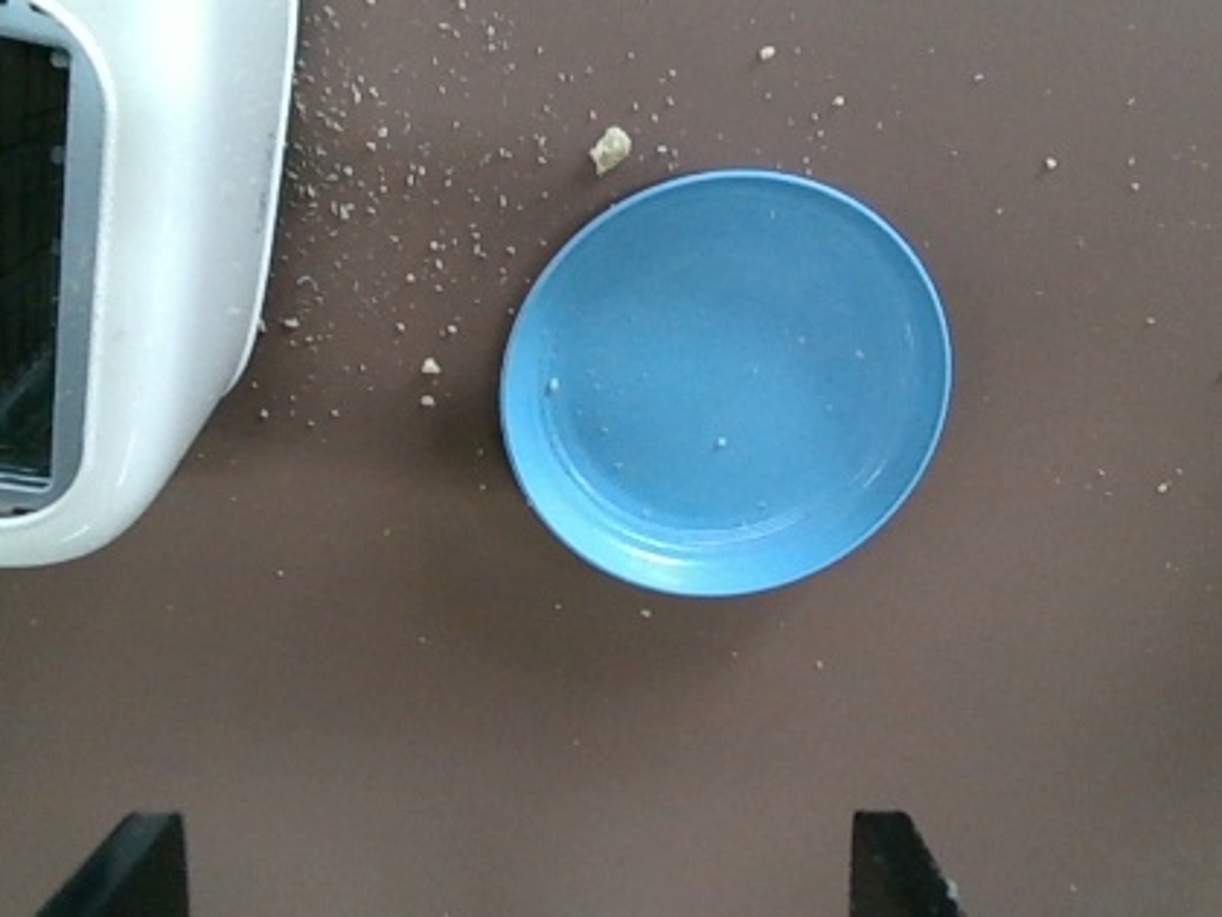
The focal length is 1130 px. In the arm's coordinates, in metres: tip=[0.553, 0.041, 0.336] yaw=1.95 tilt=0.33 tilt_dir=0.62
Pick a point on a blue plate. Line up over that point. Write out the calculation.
Blue plate: pixel (731, 368)
Spot straight below the gripper: (503, 236)
Gap right in the image ~ 0.099 m
Gap up in the image ~ -0.063 m
Image right, in the arm's axes = (cos(yaw), sin(yaw)) = (cos(1.95), sin(1.95)) = (-0.370, 0.929)
Image up, in the arm's axes = (-sin(yaw), cos(yaw)) = (-0.929, -0.370)
Move = gap right * image right + gap up * image up = 0.099 * (-0.370, 0.929) + (-0.063) * (-0.929, -0.370) = (0.022, 0.115) m
New position = tip + move = (0.553, 0.041) + (0.022, 0.115) = (0.575, 0.156) m
Distance to move = sqrt(0.022**2 + 0.115**2) = 0.117 m
Lined up before the move (within 0.02 m)? 0.117 >= 0.02, so no
